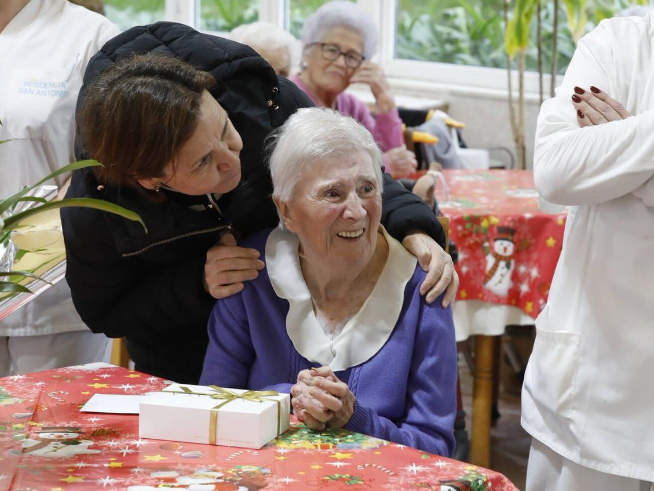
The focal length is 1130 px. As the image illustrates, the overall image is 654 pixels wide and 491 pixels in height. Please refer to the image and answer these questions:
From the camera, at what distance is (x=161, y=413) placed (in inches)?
63.6

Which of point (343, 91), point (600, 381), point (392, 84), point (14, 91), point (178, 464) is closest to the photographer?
point (178, 464)

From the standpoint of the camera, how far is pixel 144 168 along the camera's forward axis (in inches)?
74.0

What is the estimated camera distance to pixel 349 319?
1966 mm

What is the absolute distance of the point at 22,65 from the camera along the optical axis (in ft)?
8.27

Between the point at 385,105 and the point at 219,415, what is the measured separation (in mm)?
2843

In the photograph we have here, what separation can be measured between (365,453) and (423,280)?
44 cm

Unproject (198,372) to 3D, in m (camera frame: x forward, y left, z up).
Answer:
(2.25, 0.25, -0.25)

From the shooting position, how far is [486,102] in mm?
5421

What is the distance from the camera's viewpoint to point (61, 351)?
2.55 metres

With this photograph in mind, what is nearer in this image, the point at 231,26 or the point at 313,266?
the point at 313,266

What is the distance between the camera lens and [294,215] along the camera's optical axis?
1.98m

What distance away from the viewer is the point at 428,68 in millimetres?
5893

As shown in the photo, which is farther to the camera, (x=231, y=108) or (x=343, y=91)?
(x=343, y=91)

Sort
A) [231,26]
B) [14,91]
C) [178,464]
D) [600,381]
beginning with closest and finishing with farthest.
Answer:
[178,464]
[600,381]
[14,91]
[231,26]

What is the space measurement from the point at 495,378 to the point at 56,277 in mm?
2788

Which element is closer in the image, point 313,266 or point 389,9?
point 313,266

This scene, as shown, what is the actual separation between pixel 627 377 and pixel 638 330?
0.27 feet

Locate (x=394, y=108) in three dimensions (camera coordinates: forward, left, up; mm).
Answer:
(4357, -262, 530)

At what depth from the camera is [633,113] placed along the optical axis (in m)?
1.96

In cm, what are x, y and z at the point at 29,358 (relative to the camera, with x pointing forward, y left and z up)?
(254, 66, -25)

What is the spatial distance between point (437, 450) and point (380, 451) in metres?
0.26

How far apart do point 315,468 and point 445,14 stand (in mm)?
4629
